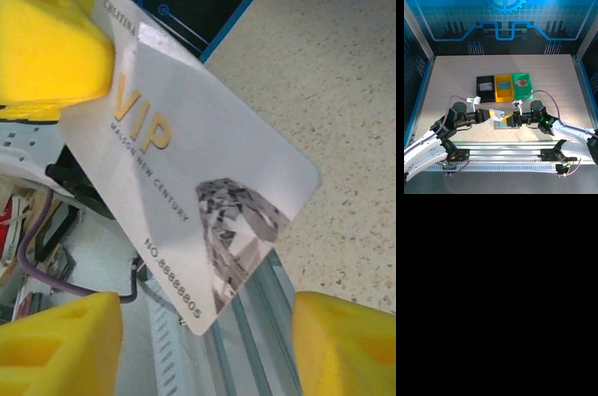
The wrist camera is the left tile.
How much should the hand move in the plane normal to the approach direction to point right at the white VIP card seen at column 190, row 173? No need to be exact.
0.00 m left and 0.03 m up
